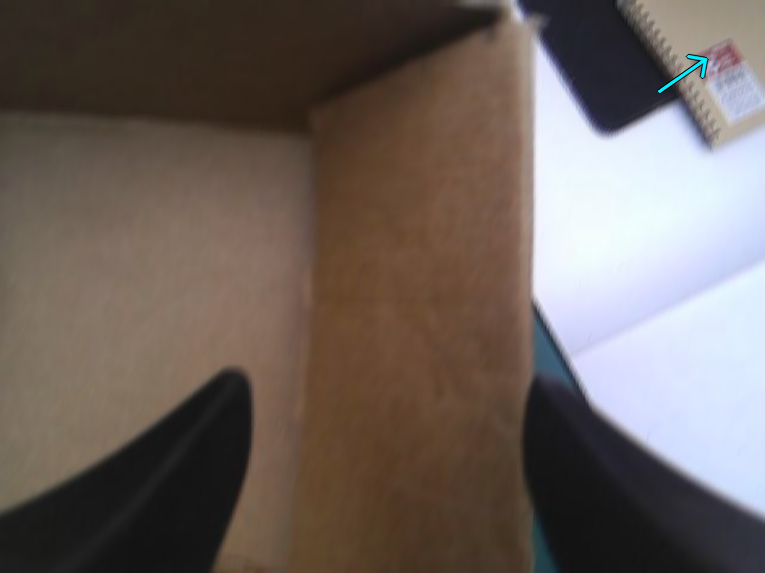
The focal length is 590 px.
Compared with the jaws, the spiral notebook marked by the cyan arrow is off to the right.
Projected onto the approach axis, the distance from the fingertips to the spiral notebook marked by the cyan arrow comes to 293 millimeters.
